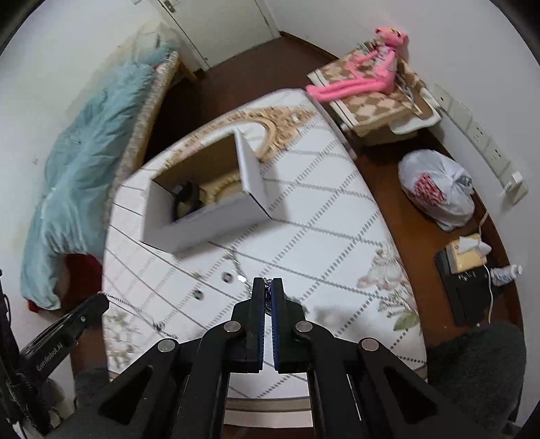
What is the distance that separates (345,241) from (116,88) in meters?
1.622

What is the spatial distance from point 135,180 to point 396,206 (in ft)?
2.647

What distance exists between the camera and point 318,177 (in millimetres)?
281

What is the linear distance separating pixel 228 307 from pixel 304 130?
289mm

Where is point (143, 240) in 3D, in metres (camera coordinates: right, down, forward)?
(-0.180, 0.029, 0.263)

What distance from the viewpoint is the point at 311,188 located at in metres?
0.278

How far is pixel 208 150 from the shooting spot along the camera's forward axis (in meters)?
0.300

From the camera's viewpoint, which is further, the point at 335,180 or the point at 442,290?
the point at 442,290

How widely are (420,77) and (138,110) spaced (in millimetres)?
1163

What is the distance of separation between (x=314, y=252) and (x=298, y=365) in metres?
0.187

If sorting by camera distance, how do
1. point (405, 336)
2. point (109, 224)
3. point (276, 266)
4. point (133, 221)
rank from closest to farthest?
1. point (405, 336)
2. point (276, 266)
3. point (133, 221)
4. point (109, 224)

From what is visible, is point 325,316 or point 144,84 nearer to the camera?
point 325,316

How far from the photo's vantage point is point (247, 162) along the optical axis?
256 millimetres

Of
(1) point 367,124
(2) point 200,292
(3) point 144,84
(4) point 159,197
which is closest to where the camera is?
(2) point 200,292

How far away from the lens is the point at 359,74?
2.137 ft

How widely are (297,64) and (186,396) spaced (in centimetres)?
171.9

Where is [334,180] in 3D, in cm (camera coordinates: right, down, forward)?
(8.4, -5.1, 27.0)

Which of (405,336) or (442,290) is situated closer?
(405,336)

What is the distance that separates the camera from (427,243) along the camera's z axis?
0.549 metres

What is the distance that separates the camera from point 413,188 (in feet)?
1.738

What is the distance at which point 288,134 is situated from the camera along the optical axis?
33.4 centimetres

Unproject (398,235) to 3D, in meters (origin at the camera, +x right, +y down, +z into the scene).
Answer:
(0.419, 0.046, 0.602)

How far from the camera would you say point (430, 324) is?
1.476 ft
